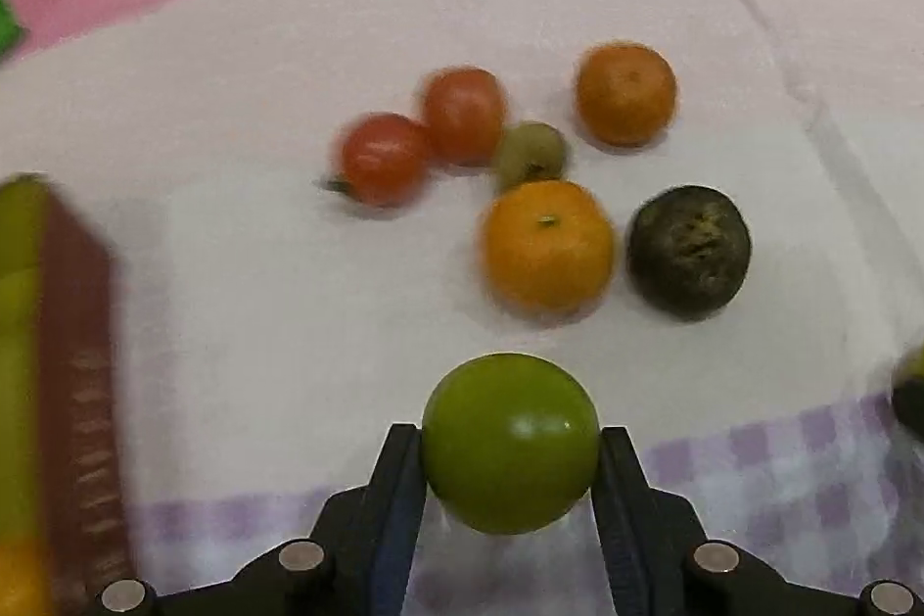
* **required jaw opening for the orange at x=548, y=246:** 1.5 inches
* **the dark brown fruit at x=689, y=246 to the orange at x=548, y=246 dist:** 1.7 inches
